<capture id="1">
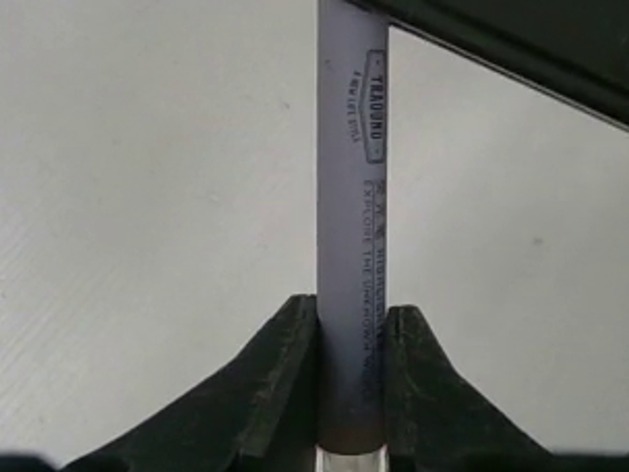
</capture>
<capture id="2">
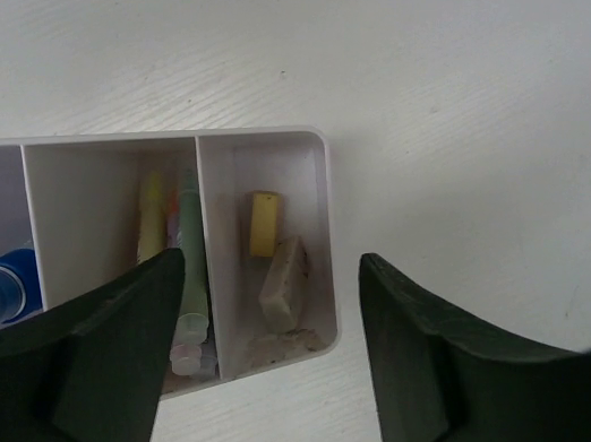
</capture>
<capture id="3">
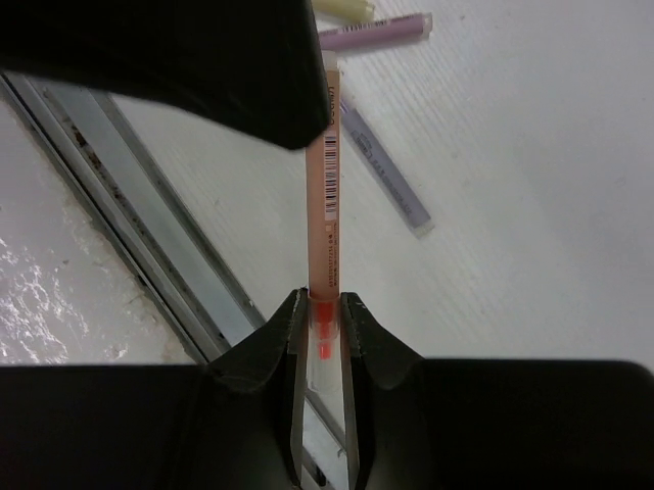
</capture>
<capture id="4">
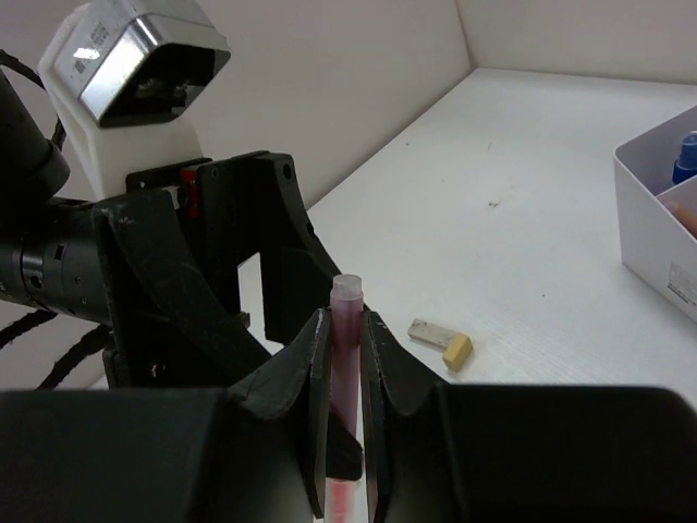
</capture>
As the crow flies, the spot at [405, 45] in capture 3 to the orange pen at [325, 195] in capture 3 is 14.3 centimeters.
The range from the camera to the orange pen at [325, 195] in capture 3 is 13.2 centimeters.
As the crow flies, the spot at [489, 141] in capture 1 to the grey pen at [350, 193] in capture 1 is 26.4 centimeters.
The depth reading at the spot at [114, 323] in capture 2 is 9.1 centimeters.
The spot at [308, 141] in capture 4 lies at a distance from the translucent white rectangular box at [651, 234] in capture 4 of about 50.9 centimeters.
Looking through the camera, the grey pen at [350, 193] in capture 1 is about 12.6 centimeters away.
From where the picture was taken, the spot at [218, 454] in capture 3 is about 4.2 centimeters away.
